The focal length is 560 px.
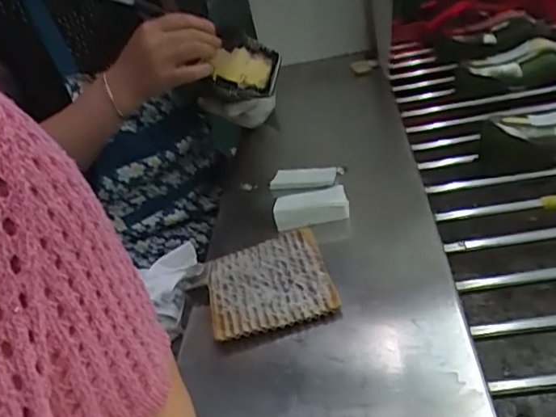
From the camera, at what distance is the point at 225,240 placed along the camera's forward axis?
2.431ft

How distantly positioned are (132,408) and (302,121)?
0.773 m

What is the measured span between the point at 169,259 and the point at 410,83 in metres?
0.624

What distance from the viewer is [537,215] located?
0.642m

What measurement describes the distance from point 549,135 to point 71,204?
59.7 centimetres

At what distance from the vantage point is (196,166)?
2.874ft

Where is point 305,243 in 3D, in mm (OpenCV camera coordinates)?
(28, 35, 558)

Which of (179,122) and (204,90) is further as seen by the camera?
(179,122)

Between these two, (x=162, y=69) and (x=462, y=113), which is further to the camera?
(x=462, y=113)

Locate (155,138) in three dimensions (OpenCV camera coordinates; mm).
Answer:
(-173, -99, 806)

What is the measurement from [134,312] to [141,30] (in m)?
0.414

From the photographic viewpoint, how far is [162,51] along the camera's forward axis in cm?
61.9

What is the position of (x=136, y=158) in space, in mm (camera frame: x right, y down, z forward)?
(-199, -70, 805)

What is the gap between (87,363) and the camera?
253mm

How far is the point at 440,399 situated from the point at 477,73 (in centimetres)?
63.1

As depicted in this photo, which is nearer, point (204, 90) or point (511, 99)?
point (204, 90)

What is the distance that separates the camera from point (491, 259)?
1.994 feet

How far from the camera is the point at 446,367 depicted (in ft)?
1.361

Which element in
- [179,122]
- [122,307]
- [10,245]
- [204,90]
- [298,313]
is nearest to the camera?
[10,245]

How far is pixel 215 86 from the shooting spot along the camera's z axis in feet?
2.254

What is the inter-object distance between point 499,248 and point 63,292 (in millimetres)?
489

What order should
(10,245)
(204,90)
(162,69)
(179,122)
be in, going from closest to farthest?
(10,245), (162,69), (204,90), (179,122)

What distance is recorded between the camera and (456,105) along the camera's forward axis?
875mm
